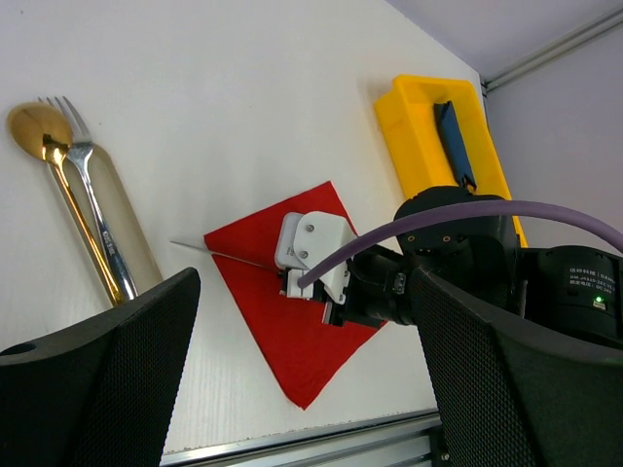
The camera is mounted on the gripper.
If a person nudged the spoon at pixel (40, 128) into line with the gripper, toward which side of the image would they nudge it? right
Which horizontal direction does the spoon at pixel (40, 128) take toward the red paper napkin at pixel (304, 350) in this image, right or left? right
To land on the red paper napkin at pixel (304, 350), should the spoon at pixel (40, 128) move up or down on screen? down
